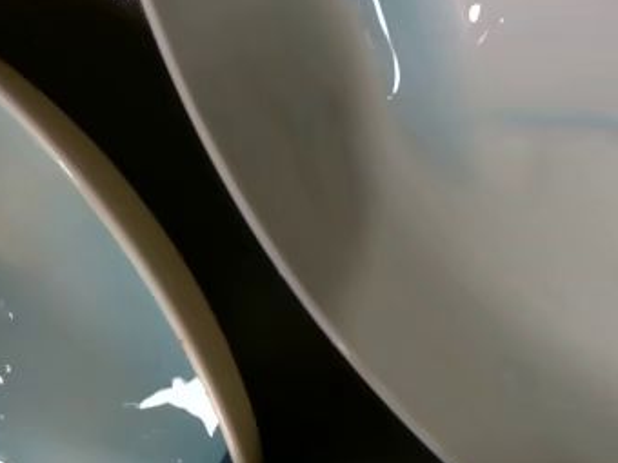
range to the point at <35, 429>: 0.107 meters
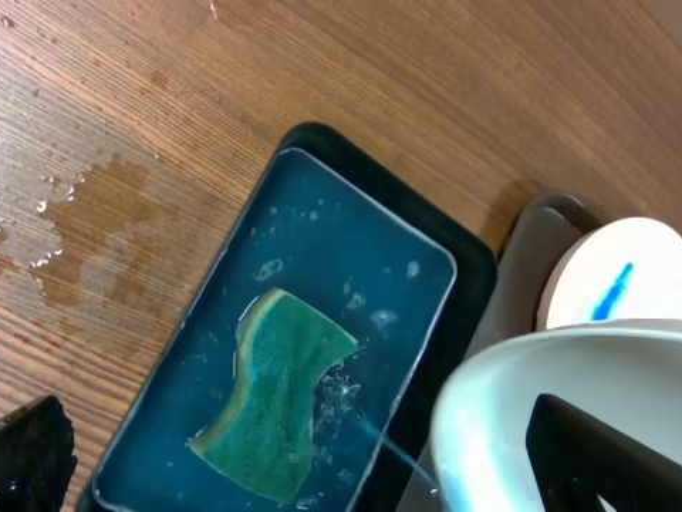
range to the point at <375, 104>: 0.346 meters
